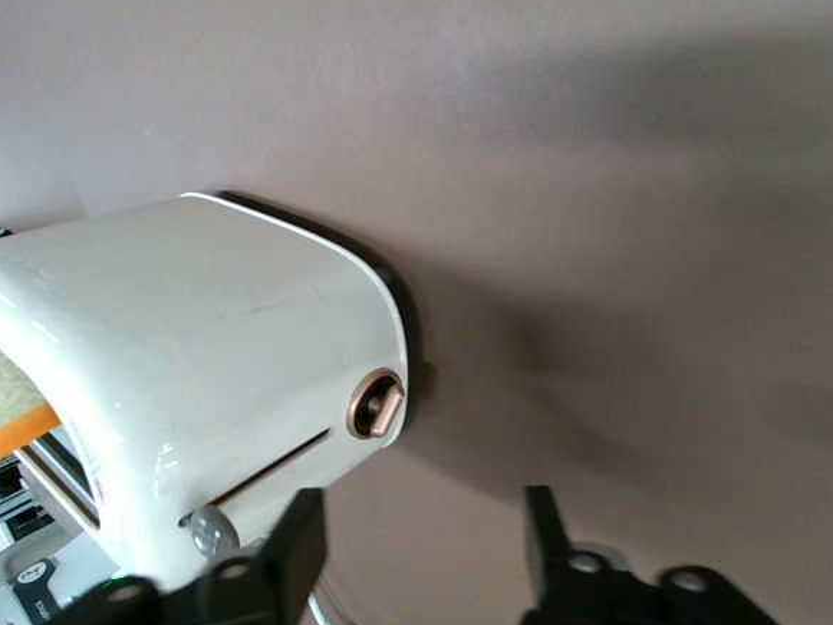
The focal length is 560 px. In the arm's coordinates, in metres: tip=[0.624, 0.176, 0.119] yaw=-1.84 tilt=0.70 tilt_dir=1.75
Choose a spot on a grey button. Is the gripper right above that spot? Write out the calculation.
Grey button: at (214, 530)
Spot straight below the gripper: (612, 335)
Offset right in the image ≈ -0.090 m
Offset up in the image ≈ -0.047 m
Image right, in the arm's axes = (cos(yaw), sin(yaw)) = (cos(-1.84), sin(-1.84)) = (-0.266, -0.964)
Image up, in the arm's axes = (-sin(yaw), cos(yaw)) = (0.964, -0.266)
Move = offset right × image right + offset up × image up = -0.090 × (-0.266, -0.964) + (-0.047) × (0.964, -0.266) = (-0.021, 0.099) m
New position = tip + move = (0.624, 0.176) + (-0.021, 0.099) = (0.603, 0.275) m
Distance to move = √((-0.021)² + 0.099²) = 0.101 m
Lined up (within 0.02 m)? 0.101 ≥ 0.02, so no
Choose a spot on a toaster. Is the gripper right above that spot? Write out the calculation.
Toaster: at (214, 352)
Spot straight below the gripper: (612, 335)
Offset right in the image ≈ -0.124 m
Offset up in the image ≈ 0.005 m (measured in the arm's xy plane; from this camera angle, the point appears below the landing spot)
Image right, in the arm's axes = (cos(yaw), sin(yaw)) = (cos(-1.84), sin(-1.84)) = (-0.266, -0.964)
Image up, in the arm's axes = (-sin(yaw), cos(yaw)) = (0.964, -0.266)
Move = offset right × image right + offset up × image up = -0.124 × (-0.266, -0.964) + 0.005 × (0.964, -0.266) = (0.038, 0.118) m
New position = tip + move = (0.624, 0.176) + (0.038, 0.118) = (0.662, 0.294) m
Distance to move = √(0.038² + 0.118²) = 0.124 m
Lined up (within 0.02 m)? 0.124 ≥ 0.02, so no
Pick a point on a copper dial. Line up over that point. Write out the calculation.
Copper dial: at (378, 404)
Spot straight below the gripper: (612, 335)
Offset right in the image ≈ -0.105 m
Offset up in the image ≈ -0.050 m
Image right, in the arm's axes = (cos(yaw), sin(yaw)) = (cos(-1.84), sin(-1.84)) = (-0.266, -0.964)
Image up, in the arm's axes = (-sin(yaw), cos(yaw)) = (0.964, -0.266)
Move = offset right × image right + offset up × image up = -0.105 × (-0.266, -0.964) + (-0.050) × (0.964, -0.266) = (-0.020, 0.115) m
New position = tip + move = (0.624, 0.176) + (-0.020, 0.115) = (0.604, 0.291) m
Distance to move = √((-0.020)² + 0.115²) = 0.117 m
Lined up before the move (within 0.02 m)? 0.117 ≥ 0.02, so no
